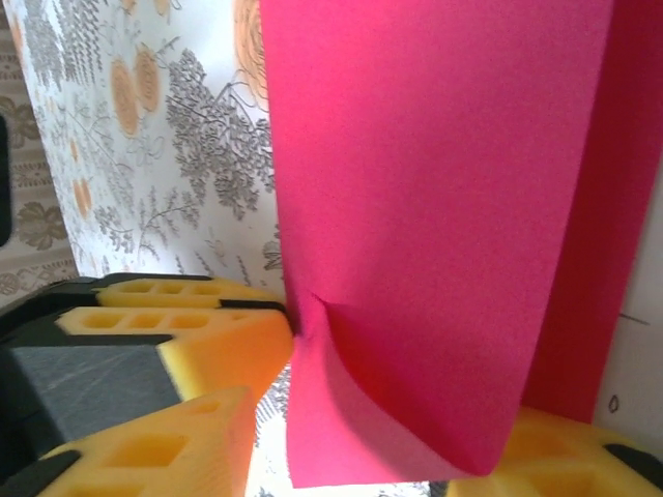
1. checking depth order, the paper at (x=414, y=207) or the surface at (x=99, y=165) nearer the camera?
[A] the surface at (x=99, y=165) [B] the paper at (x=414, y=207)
[B]
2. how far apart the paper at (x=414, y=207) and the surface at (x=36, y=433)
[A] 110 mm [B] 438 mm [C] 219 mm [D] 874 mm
[A]
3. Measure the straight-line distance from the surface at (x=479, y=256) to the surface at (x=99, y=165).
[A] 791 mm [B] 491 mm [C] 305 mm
[C]
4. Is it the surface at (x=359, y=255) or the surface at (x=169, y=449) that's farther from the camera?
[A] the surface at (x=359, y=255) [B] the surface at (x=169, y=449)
[A]
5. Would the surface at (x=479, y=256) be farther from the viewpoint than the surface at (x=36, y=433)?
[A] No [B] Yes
[A]
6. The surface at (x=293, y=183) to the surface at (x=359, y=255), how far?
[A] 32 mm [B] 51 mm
[A]
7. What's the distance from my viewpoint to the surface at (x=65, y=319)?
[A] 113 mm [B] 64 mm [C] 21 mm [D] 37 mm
[A]
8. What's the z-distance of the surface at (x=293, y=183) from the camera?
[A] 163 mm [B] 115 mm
[B]
